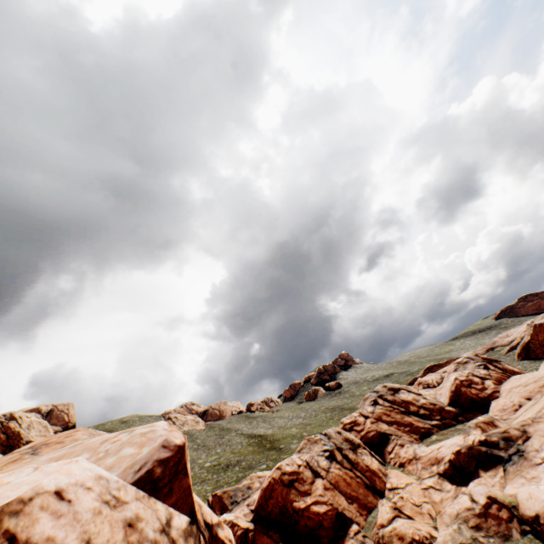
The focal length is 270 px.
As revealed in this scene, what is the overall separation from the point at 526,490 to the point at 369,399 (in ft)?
84.7

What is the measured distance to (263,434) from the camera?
194 ft

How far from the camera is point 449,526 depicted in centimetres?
1966

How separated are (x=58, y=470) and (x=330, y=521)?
25.4 meters

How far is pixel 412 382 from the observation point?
64.1 meters

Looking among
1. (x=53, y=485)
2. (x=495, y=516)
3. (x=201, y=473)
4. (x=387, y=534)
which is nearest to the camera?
(x=53, y=485)

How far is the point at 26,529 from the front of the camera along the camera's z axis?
5.10 metres

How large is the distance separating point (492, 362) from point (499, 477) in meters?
26.8

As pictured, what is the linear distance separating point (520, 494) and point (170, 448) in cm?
2378

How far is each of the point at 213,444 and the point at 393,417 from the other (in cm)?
4243

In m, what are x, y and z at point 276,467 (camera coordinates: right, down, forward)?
(0.47, 19.70, 27.47)

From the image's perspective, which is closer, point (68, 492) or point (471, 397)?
point (68, 492)

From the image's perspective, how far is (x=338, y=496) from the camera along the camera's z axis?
25.2 meters

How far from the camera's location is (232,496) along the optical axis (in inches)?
1293

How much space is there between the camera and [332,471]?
1086 inches

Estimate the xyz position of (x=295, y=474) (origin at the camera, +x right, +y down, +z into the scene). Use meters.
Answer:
(2.33, 20.23, 27.14)

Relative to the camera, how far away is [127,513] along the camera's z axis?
6898mm

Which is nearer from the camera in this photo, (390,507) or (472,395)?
(390,507)

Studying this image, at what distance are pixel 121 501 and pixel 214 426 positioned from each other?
79.0 m

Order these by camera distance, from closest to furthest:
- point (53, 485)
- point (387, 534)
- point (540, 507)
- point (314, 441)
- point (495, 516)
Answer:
point (53, 485), point (540, 507), point (495, 516), point (387, 534), point (314, 441)

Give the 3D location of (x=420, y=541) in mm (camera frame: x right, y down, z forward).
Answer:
(10506, 19115, 19266)

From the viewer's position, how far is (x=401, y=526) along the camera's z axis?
2050cm

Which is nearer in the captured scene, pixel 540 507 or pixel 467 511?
pixel 540 507
